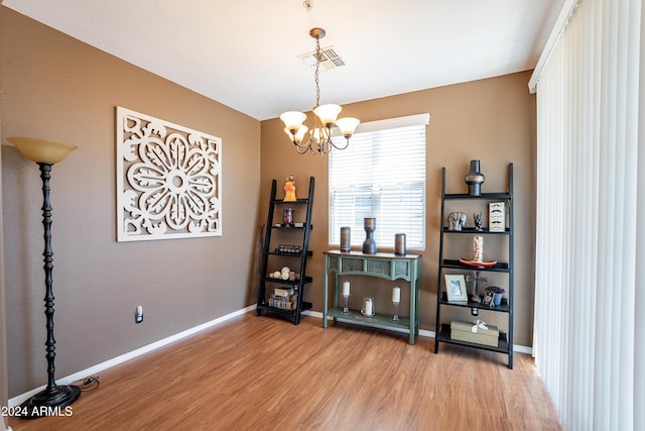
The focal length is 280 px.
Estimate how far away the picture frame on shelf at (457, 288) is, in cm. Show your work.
Endpoints: (457, 274), (457, 303)
Physical span: about 28.3 cm
Span in pixels = 303 - 274 = 29 px
Depth = focal length * physical span / span in pixels = 280 * 28.3 / 29 = 273.2 cm
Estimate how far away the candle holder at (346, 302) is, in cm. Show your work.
Endpoints: (346, 294), (345, 313)
Physical span: about 22.9 cm
Span in pixels = sqrt((346 - 345)^2 + (313 - 294)^2) = 19 px
Depth = focal length * physical span / span in pixels = 280 * 22.9 / 19 = 337.5 cm
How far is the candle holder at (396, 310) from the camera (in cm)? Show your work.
Endpoints: (396, 301), (396, 321)
Physical span: about 22.7 cm
Span in pixels = 321 - 301 = 20 px
Depth = focal length * physical span / span in pixels = 280 * 22.7 / 20 = 317.8 cm
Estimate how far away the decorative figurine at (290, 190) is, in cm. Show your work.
Endpoints: (290, 175), (290, 202)
Physical span: about 36.0 cm
Span in pixels = 202 - 175 = 27 px
Depth = focal length * physical span / span in pixels = 280 * 36.0 / 27 = 373.3 cm
